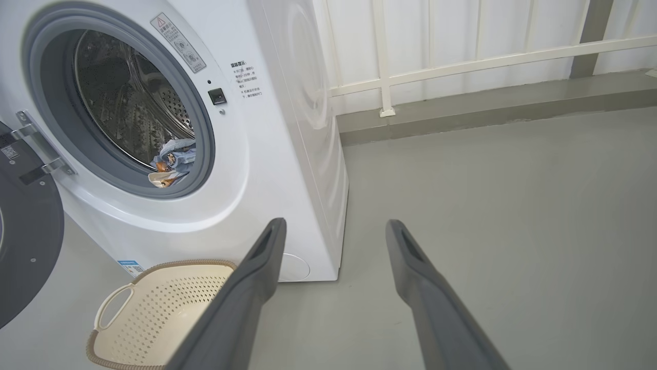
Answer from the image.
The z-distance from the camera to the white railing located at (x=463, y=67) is 0.946 m.
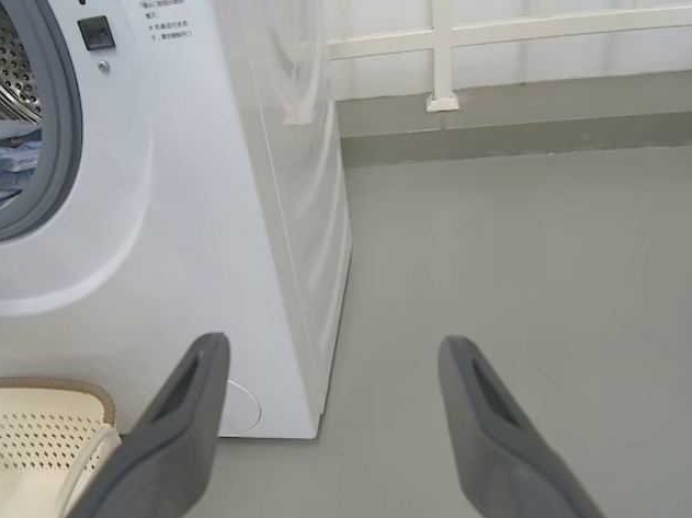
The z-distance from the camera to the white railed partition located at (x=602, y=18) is 0.990 m.
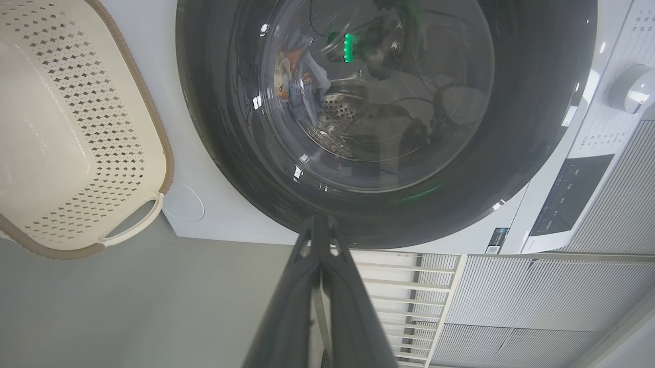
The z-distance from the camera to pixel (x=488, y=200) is 0.322 m.
